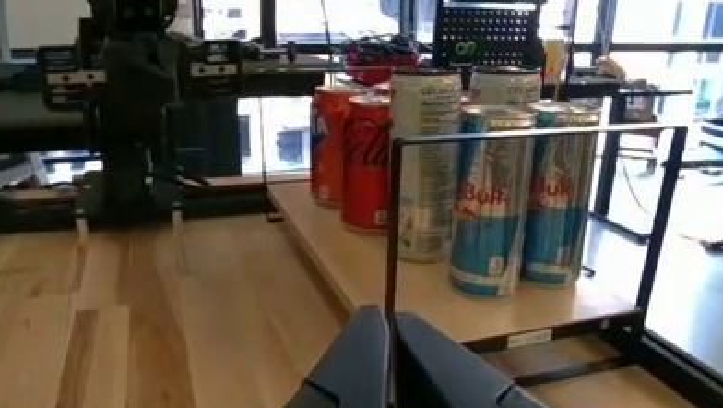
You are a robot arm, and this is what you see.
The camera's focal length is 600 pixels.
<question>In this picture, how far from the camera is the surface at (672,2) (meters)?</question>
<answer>Looks like 4.031 m.</answer>
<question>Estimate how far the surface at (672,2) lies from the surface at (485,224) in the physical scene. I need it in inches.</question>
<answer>I'd say 169.6 in.</answer>
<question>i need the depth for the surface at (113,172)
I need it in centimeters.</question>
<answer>About 70.1 cm from the camera.</answer>
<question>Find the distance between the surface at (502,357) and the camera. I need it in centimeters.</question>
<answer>About 44.7 cm.</answer>
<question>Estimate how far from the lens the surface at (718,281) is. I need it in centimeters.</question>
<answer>Its depth is about 271.2 cm.</answer>
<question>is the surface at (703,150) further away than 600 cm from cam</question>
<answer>nope</answer>
